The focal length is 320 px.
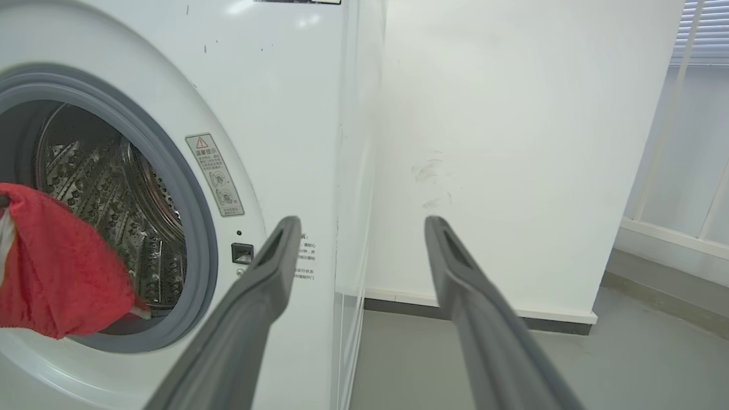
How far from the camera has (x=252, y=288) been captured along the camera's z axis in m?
0.080

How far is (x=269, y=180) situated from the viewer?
0.275 meters

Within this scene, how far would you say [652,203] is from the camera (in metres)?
1.303

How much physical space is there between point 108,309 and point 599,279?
1.136m

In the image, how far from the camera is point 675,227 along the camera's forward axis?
1.265m

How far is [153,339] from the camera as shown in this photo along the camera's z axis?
1.238 ft

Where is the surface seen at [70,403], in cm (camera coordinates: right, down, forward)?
(-41.6, 28.1, 41.1)

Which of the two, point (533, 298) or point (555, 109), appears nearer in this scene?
point (555, 109)

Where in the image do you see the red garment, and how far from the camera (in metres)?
(41, 268), 0.286 metres

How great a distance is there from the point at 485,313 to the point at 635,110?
100.7cm

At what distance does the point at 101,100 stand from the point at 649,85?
1.092 meters

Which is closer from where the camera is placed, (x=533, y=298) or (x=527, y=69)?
(x=527, y=69)

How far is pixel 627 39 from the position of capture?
2.448ft

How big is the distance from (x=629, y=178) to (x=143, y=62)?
106.3 cm

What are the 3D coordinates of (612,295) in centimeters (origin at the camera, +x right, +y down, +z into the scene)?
(94.9, 34.8, 119.0)

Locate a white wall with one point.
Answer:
[515,140]

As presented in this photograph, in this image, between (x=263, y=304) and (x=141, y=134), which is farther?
(x=141, y=134)

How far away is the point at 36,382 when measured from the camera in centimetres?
40.7

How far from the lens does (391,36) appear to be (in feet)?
2.544
